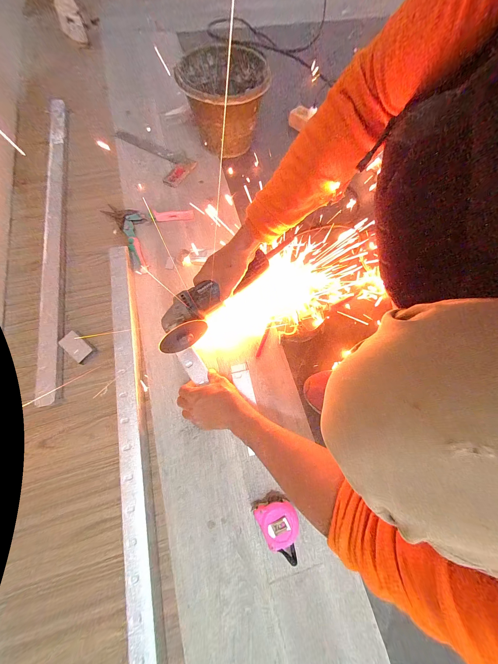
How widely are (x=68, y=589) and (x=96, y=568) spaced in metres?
0.048

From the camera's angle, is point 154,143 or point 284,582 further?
point 154,143

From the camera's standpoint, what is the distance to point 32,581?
1.241 feet

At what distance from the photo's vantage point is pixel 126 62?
101.6cm

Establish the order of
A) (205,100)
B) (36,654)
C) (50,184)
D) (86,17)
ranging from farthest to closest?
(86,17) > (50,184) > (205,100) > (36,654)

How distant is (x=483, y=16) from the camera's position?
6.59 inches

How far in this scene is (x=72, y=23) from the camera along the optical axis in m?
0.810

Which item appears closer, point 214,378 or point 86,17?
point 214,378

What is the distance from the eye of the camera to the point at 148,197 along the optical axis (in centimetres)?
64.0

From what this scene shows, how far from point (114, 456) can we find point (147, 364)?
180 mm

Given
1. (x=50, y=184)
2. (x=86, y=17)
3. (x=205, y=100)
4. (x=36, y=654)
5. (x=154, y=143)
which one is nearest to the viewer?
(x=36, y=654)

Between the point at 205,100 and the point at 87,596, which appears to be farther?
the point at 205,100

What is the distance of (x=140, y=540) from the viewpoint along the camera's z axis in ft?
1.209

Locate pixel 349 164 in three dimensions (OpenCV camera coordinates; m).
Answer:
(0.139, -0.232, 0.318)

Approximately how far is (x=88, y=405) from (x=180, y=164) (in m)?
0.710

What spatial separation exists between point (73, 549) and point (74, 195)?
820mm

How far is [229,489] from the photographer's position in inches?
17.03

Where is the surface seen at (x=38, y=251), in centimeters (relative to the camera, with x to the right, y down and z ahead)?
(-53.8, -20.5, 58.6)

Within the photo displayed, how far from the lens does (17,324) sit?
0.518m

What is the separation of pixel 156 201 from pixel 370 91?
1.811ft

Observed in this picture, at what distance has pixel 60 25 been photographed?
2.690 feet

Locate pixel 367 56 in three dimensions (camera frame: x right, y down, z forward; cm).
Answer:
(12.7, -29.4, 24.5)

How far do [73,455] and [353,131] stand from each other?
69.7 centimetres
